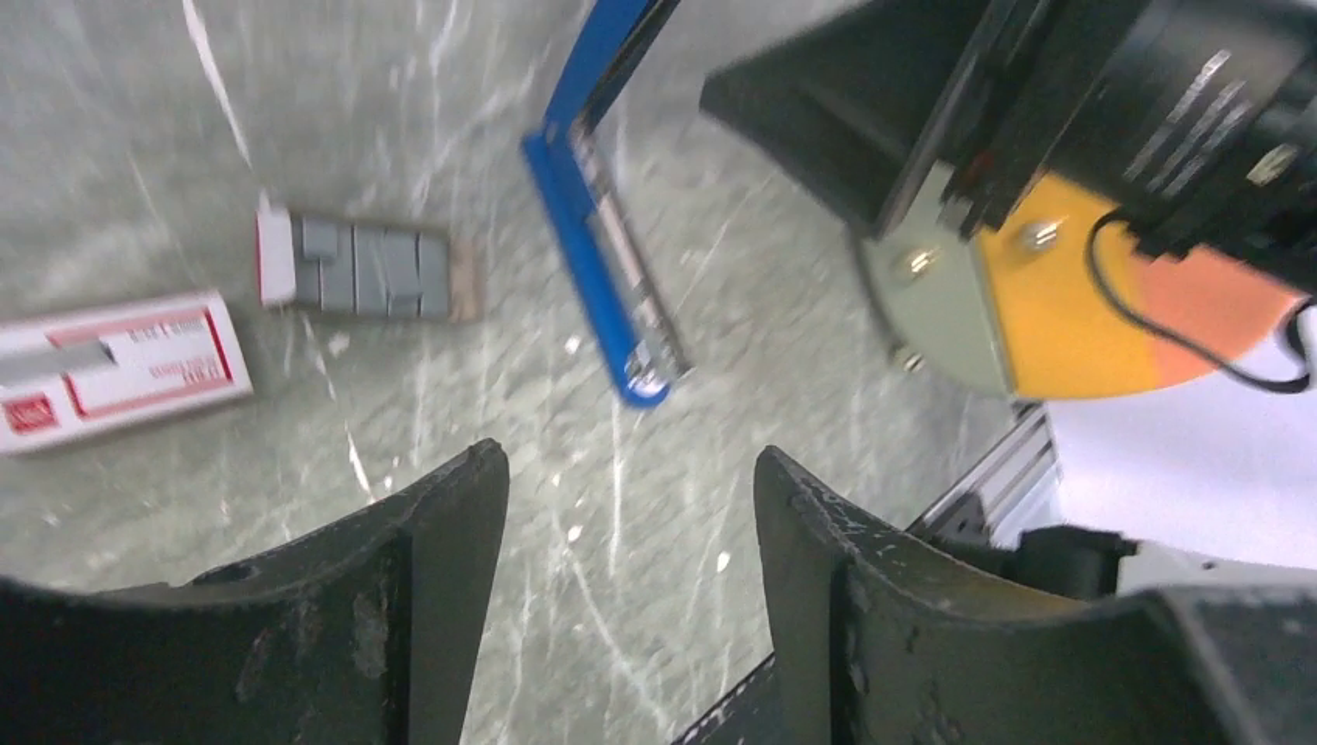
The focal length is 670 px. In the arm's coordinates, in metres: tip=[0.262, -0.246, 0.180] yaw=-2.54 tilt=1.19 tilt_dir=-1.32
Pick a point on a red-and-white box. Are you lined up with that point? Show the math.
Red-and-white box: pixel (176, 371)
Where the gripper would land if it went straight down: (381, 469)
Error right in the image ≈ -0.075 m
Error up in the image ≈ 0.030 m
Image right, in the arm's axes = (cos(yaw), sin(yaw)) = (cos(-2.54), sin(-2.54)) = (-0.824, -0.566)
Image up, in the arm's axes = (-sin(yaw), cos(yaw)) = (0.566, -0.824)
Move = error right · image right + error up · image up = -0.075 · (-0.824, -0.566) + 0.030 · (0.566, -0.824) = (0.079, 0.018) m
New position = tip + move = (0.262, -0.246) + (0.079, 0.018) = (0.341, -0.228) m
Distance to move = √(0.079² + 0.018²) = 0.081 m
Lined up (within 0.02 m)? 0.081 ≥ 0.02, so no
